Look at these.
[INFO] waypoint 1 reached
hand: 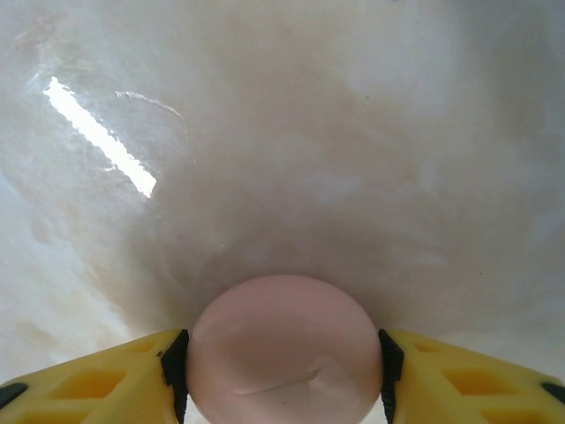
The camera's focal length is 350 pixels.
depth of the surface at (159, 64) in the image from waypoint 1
~0.071 m.
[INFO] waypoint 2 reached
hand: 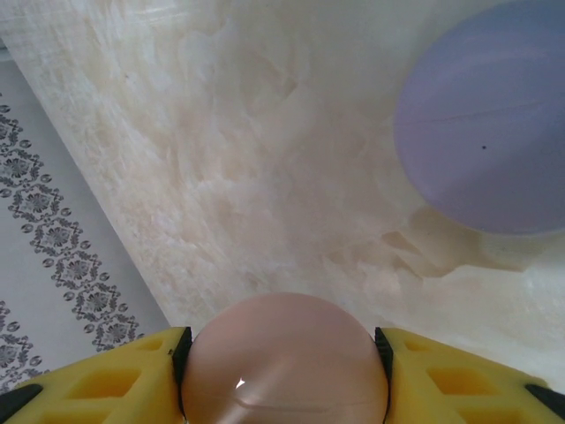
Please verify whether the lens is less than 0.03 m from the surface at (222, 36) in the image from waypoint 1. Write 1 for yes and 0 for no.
0
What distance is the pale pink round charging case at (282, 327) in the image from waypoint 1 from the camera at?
~0.078 m.
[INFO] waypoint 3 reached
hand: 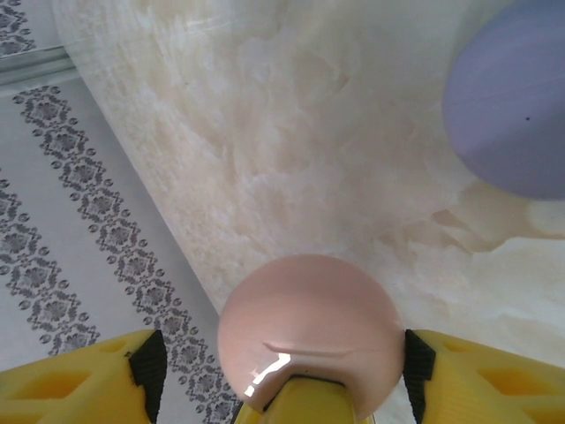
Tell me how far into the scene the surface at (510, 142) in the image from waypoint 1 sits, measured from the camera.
~0.077 m.
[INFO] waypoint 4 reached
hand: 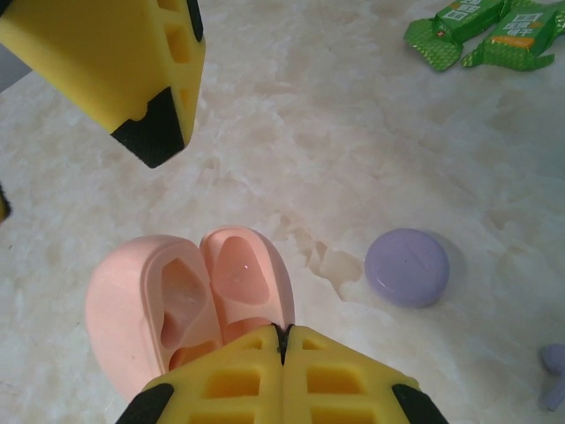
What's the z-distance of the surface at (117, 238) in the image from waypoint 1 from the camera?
~0.086 m.
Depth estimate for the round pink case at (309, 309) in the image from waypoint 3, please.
~0.083 m.
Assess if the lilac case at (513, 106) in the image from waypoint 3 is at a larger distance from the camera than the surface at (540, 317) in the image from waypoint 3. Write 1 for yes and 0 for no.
0
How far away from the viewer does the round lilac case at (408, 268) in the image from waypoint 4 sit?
~0.204 m.
